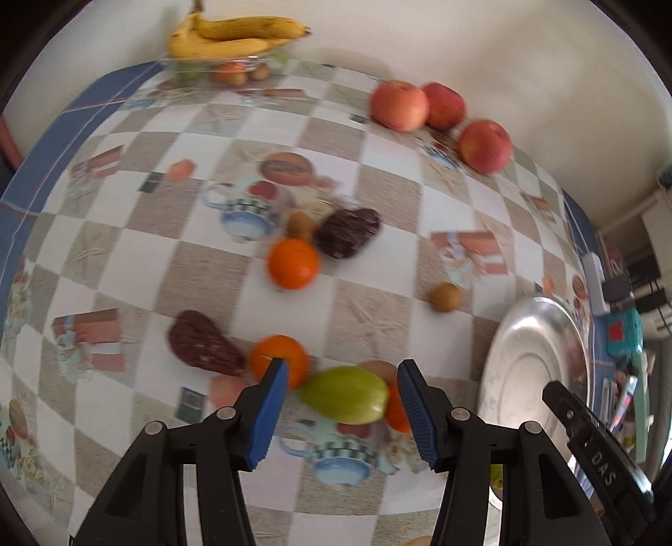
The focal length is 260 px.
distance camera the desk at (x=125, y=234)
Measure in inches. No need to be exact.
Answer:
around 6in
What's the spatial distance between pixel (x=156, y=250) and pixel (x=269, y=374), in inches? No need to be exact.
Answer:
around 6in
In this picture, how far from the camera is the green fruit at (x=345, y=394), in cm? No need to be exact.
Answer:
around 14cm
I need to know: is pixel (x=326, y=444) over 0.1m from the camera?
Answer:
yes
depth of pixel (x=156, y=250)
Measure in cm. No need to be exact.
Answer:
around 16cm
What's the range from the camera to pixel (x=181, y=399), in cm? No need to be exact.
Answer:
around 14cm
